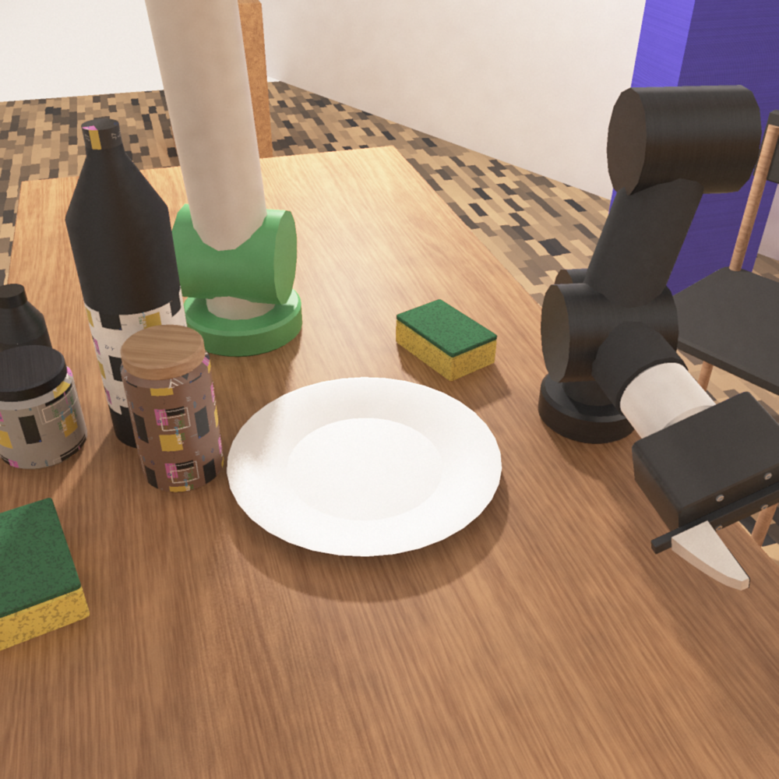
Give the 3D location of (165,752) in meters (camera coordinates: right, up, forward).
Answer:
(-0.153, -0.248, 0.563)

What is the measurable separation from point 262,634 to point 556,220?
3.03m

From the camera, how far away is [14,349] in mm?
795

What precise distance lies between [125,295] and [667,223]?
1.493 feet

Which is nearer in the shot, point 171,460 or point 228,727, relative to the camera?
point 228,727

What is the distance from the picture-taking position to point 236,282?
92.1 centimetres

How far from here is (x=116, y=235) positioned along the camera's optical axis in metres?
0.69

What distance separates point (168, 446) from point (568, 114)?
10.750 feet

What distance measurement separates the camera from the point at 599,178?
360.7cm

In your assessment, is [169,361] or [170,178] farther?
[170,178]

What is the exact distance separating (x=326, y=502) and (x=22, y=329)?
36.8 centimetres

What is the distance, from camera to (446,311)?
97.6cm

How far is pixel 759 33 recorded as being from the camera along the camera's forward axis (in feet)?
7.52

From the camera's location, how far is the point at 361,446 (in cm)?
82.5

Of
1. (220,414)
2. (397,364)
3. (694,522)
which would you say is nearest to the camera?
(694,522)

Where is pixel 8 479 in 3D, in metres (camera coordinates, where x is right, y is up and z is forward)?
(-0.364, -0.086, 0.787)

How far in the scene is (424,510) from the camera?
0.75 m
